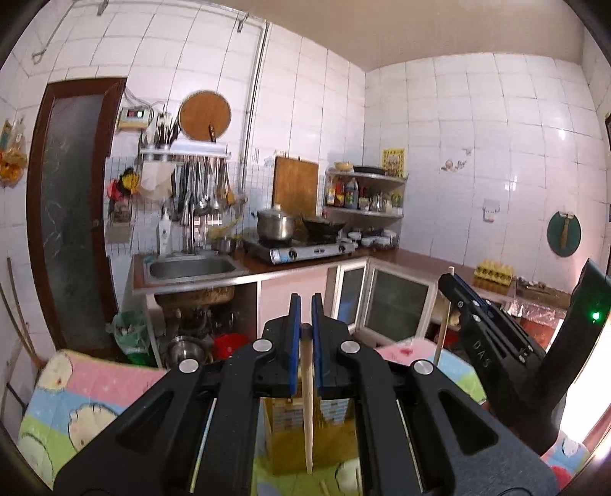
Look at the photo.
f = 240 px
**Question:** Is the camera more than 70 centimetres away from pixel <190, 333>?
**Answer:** yes

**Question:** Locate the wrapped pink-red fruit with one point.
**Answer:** This photo doesn't show any wrapped pink-red fruit.

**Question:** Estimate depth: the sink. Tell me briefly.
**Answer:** Approximately 115 centimetres.

